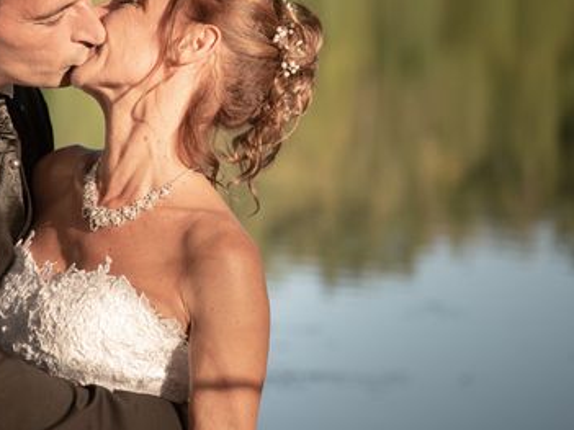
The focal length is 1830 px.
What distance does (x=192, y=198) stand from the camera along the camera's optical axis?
8.56ft

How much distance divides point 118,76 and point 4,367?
0.49 meters

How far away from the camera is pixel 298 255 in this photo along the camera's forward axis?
13.3m

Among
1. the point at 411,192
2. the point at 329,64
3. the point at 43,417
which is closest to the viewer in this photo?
the point at 43,417

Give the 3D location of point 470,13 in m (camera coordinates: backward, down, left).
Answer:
(-34.61, -3.81, -3.47)

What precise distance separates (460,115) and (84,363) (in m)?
19.7

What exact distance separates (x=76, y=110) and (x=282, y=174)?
393 centimetres

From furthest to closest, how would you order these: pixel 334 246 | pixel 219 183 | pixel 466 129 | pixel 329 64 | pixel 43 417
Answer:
pixel 329 64
pixel 466 129
pixel 334 246
pixel 219 183
pixel 43 417

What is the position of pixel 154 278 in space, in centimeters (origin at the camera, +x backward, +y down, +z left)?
(-257, 9, 19)

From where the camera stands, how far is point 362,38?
29.7 meters

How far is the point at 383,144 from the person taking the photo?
1964cm

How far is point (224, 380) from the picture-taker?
245cm

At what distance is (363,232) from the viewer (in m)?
14.7

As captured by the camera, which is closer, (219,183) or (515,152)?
(219,183)

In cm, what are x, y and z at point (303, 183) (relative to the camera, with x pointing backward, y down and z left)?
(-1714, -29, -15)

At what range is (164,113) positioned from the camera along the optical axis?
2646mm

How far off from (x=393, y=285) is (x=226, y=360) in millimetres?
9911

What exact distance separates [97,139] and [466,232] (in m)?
5.08

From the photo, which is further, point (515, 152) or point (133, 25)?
point (515, 152)

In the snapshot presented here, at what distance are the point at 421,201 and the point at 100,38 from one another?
13.8 metres

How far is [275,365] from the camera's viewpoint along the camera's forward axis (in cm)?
995

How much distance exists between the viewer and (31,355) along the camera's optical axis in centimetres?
261

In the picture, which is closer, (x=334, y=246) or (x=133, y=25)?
(x=133, y=25)
